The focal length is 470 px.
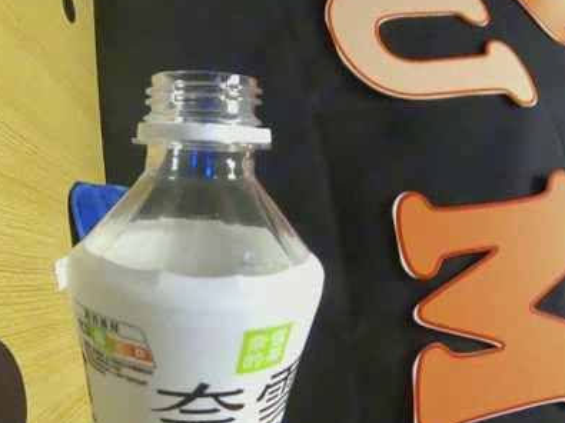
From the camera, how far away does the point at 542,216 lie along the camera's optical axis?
0.552 metres

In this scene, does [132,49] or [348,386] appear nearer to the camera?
[348,386]

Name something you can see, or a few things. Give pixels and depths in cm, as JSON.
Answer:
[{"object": "tilted bottle", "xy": [196, 340], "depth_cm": 7.6}]

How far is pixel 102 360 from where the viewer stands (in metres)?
0.082

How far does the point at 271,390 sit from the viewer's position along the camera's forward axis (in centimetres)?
9.0

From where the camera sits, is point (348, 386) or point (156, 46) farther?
point (156, 46)

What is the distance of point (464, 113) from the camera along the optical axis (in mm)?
585

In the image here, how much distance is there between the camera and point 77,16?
23.91 inches

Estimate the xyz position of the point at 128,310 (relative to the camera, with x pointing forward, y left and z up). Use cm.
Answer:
(7.5, 2.7, -2.0)

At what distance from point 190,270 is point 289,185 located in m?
0.477

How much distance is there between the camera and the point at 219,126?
8.7 cm

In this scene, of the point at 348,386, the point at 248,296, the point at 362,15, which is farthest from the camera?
the point at 362,15

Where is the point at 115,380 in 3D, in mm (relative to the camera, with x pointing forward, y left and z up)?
(82, 32, -39)

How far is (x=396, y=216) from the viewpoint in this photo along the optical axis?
54.1 centimetres

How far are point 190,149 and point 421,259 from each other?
1.581ft

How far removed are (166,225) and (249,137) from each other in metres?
0.026

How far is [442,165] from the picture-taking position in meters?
0.562
